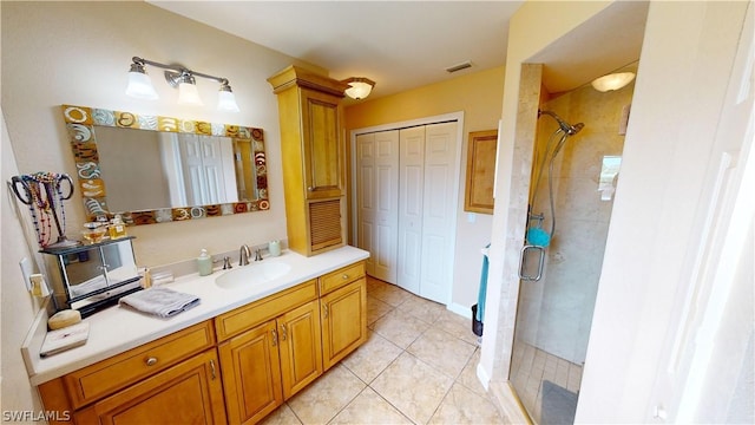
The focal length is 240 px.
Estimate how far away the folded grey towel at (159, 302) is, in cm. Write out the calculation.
Edges: (119, 302), (200, 299)
Actual size ≈ 38.9 cm
Size in pixels = √((200 − 119)² + (302 − 299)²) = 81 px
Distance from the camera = focal length × actual size / size in pixels = 240 × 38.9 / 81 = 115.3 cm
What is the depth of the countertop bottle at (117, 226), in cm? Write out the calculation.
Edges: (117, 214), (117, 238)
Actual size ≈ 12.3 cm
Size in pixels = 238 − 214 = 24 px
Distance from the camera = focal length × actual size / size in pixels = 240 × 12.3 / 24 = 123.0 cm
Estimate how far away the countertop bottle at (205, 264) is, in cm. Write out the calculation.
Edges: (203, 248), (205, 276)
Actual size ≈ 17.4 cm
Size in pixels = √((205 − 203)² + (276 − 248)²) = 28 px
Distance from the camera = focal length × actual size / size in pixels = 240 × 17.4 / 28 = 149.1 cm
